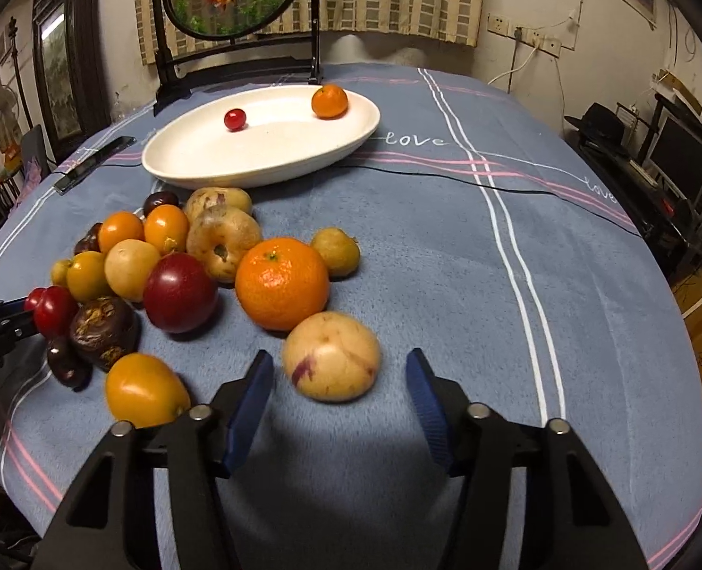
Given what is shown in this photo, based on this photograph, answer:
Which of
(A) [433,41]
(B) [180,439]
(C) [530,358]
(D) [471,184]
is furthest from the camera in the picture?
(A) [433,41]

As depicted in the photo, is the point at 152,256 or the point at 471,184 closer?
the point at 152,256

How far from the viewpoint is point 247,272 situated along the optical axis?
12.5 cm

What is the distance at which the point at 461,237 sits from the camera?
0.19 metres

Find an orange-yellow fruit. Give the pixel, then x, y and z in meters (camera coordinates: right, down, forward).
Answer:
(144, 389), at (-0.081, 0.042, 0.088)

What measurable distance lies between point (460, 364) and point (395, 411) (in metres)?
0.04

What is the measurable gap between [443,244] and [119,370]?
19.5 centimetres

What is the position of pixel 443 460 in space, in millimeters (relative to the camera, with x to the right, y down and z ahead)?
(27, 50, 69)

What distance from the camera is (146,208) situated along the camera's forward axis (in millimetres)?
185

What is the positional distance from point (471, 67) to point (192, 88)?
1.01m

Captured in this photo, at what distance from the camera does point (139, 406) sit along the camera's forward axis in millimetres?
85

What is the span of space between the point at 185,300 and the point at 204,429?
74 mm

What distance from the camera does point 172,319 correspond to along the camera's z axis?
0.394ft

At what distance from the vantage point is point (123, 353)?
0.385 ft

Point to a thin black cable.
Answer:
(443, 176)

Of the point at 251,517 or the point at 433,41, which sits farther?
the point at 433,41

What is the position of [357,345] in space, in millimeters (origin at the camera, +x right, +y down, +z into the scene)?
(3, 23, 112)

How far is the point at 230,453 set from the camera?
0.06m

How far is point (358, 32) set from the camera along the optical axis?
800 mm
